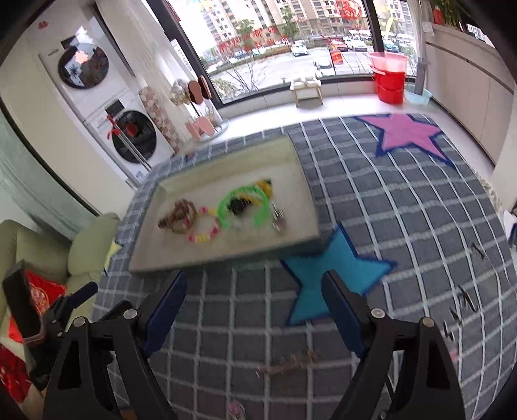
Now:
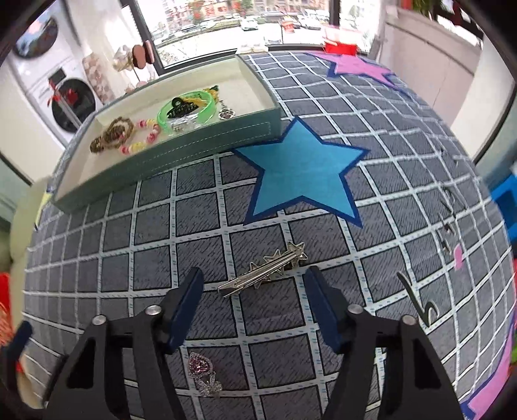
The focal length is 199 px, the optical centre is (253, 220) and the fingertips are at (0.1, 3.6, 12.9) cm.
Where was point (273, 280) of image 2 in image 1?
[294, 370]
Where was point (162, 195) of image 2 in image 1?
[224, 291]
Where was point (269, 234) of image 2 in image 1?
[298, 339]
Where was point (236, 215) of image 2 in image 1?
[277, 320]
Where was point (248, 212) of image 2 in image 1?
[286, 319]
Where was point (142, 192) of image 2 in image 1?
[207, 283]
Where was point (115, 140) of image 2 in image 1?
[181, 223]
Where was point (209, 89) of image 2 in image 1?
[263, 182]
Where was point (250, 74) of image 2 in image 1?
[301, 170]
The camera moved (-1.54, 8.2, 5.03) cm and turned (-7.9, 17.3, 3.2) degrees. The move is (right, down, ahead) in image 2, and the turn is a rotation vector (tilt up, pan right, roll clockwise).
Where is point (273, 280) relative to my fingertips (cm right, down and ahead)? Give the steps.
Match in image 1: (294, 370)
Lens distortion: too large to triangulate
Depth by eye ≈ 12.5 cm
Right of the camera = (x - centre x) × depth / focal length = (273 - 253) × 12.5 / 199 = 1.3 cm
Down from the camera = (y - centre y) × depth / focal length = (280 - 220) × 12.5 / 199 = 3.8 cm
From the fingertips = (right, down, depth) - fingertips = (1.3, 3.8, 12.5) - (0.1, 3.6, 12.9) = (1.2, 0.2, -0.4) cm
Would closing now pinch that exact spot? yes
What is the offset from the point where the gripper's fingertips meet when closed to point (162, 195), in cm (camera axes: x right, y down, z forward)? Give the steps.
Match in image 1: (224, 291)
Lens distortion: too large to triangulate
Depth by eye ≈ 16.8 cm
Right of the camera ≈ -8.3 cm
Down from the camera ≈ -2.3 cm
From the fingertips = (right, down, depth) - fingertips = (-8.3, -2.3, 16.8) - (0.1, 3.6, 12.9) = (-8.4, -5.9, 3.9) cm
Would closing now pinch that exact spot? no
